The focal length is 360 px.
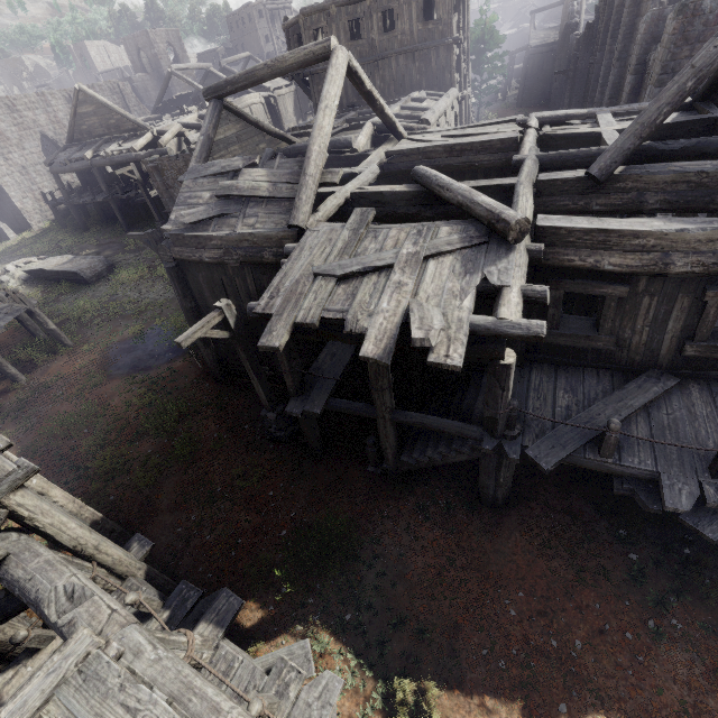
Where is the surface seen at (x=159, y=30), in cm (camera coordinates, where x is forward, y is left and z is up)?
(5156, 2860, 4713)

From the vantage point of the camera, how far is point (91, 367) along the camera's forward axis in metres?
15.0

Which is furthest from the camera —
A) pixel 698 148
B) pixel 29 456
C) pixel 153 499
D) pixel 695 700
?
pixel 29 456

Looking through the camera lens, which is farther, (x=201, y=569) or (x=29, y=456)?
(x=29, y=456)

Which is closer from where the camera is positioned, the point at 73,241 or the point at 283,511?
the point at 283,511

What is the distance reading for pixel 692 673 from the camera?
5.82m

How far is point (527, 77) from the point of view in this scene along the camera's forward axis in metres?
39.6

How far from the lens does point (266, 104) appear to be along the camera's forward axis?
36.3 metres

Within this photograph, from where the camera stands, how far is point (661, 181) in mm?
7297

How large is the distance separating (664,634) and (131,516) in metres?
12.1

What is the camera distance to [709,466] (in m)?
5.81

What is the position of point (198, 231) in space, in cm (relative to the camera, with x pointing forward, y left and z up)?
(980, 440, 348)

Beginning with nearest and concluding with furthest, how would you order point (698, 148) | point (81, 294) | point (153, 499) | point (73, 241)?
point (698, 148) → point (153, 499) → point (81, 294) → point (73, 241)

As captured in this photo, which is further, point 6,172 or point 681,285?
point 6,172

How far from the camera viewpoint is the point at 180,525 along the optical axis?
9.45 meters

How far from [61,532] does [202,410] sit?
6.93m

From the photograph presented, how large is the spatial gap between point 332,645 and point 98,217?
3739cm

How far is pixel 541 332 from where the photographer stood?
513 centimetres

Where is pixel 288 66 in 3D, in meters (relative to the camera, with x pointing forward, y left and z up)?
(9.98, 1.95, 8.12)

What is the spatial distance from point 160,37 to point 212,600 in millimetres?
72855

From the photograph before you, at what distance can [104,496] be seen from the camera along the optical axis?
1035 cm

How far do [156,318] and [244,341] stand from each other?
37.9 feet

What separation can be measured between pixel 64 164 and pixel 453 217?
101ft
